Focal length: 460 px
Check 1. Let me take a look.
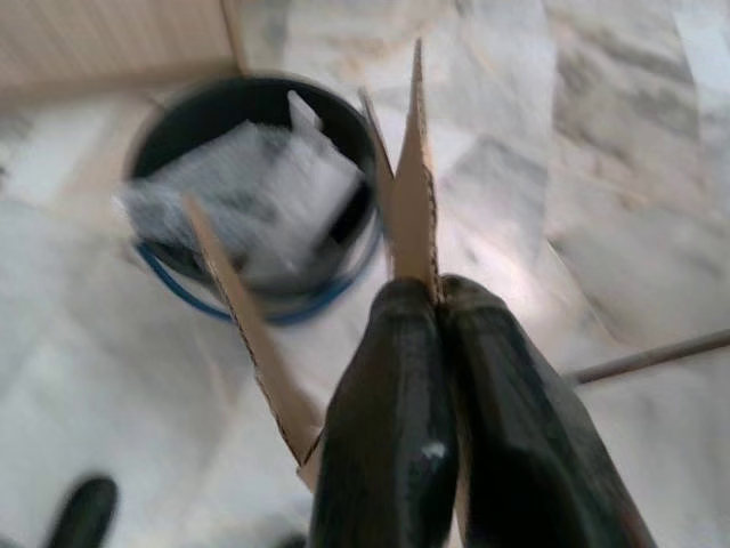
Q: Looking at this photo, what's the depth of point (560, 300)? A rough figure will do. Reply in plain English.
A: The range from the camera to point (560, 300) is 813 millimetres.
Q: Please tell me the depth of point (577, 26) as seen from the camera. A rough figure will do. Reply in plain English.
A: By my estimate, point (577, 26) is 1053 millimetres from the camera.
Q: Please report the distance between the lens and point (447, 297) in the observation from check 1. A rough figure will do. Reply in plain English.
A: Point (447, 297) in the observation from check 1 has a depth from the camera of 80 millimetres.
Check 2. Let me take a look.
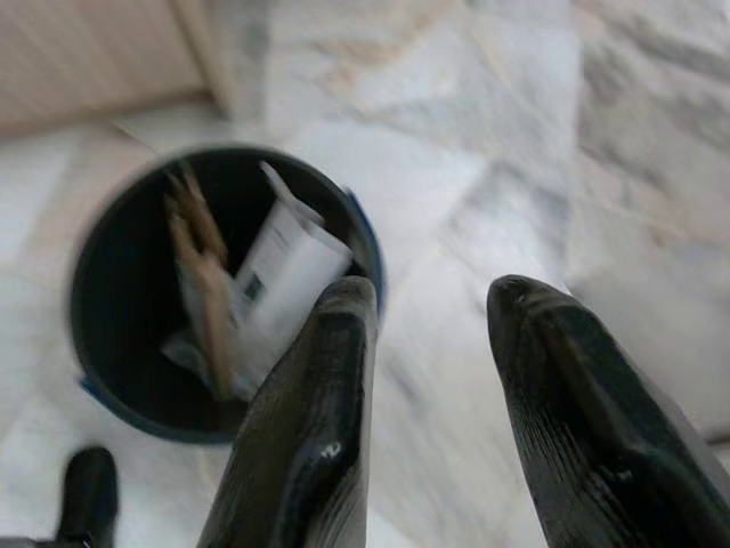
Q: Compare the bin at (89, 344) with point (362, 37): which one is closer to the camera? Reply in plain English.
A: Between point (362, 37) and the bin at (89, 344), the nearer to the camera turns out to be the bin at (89, 344).
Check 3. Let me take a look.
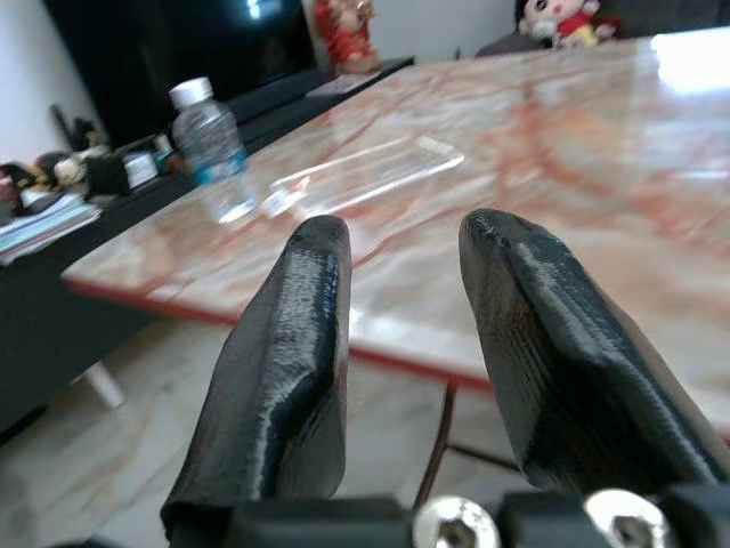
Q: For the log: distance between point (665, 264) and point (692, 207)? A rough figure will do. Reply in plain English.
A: Point (692, 207) lies at a distance from point (665, 264) of about 74 millimetres.
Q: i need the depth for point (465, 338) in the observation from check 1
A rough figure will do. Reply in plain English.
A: By my estimate, point (465, 338) in the observation from check 1 is 68 millimetres from the camera.
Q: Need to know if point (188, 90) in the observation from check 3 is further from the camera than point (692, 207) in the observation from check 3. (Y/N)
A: Y
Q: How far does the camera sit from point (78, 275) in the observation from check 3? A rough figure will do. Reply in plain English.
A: Point (78, 275) in the observation from check 3 is at a depth of 454 millimetres.
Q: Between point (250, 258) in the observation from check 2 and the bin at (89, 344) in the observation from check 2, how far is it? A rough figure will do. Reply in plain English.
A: A straight line from the bin at (89, 344) in the observation from check 2 to point (250, 258) in the observation from check 2 would be 204 millimetres long.
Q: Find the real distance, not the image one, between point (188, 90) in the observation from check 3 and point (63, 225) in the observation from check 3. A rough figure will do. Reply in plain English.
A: Measured point to point, point (188, 90) in the observation from check 3 and point (63, 225) in the observation from check 3 are 643 millimetres apart.
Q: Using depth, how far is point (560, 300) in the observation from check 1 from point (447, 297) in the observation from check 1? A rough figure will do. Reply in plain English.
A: In the real scene, point (560, 300) in the observation from check 1 and point (447, 297) in the observation from check 1 are separated by 805 millimetres, point to point.
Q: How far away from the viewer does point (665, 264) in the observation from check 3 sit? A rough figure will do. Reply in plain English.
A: Point (665, 264) in the observation from check 3 sits 264 millimetres from the camera.
